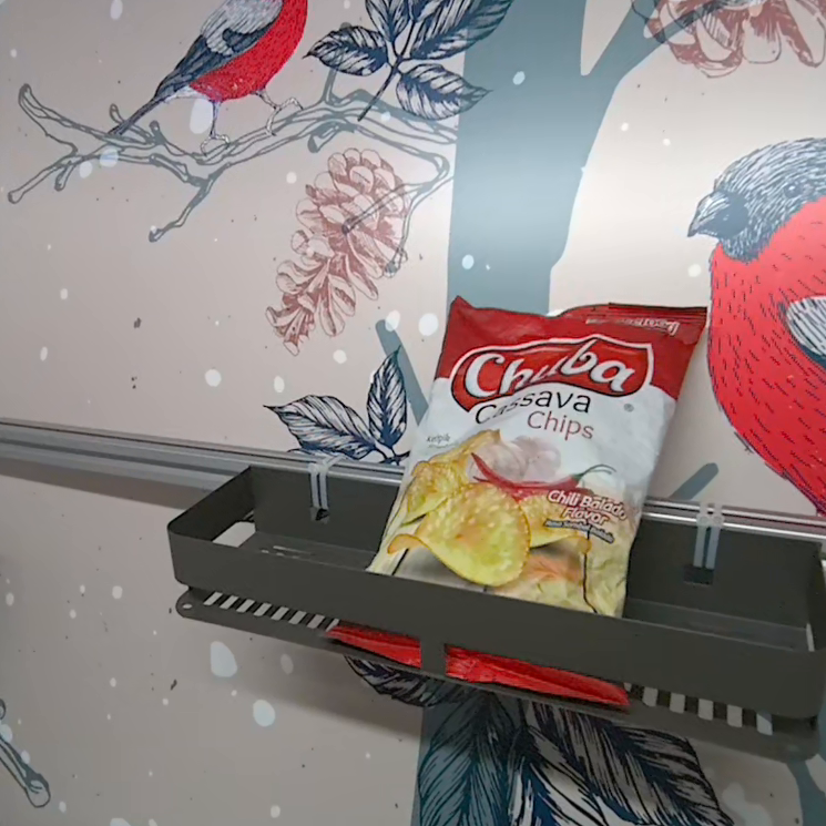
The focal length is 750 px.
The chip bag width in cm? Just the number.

15.8

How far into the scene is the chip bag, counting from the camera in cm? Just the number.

48.6

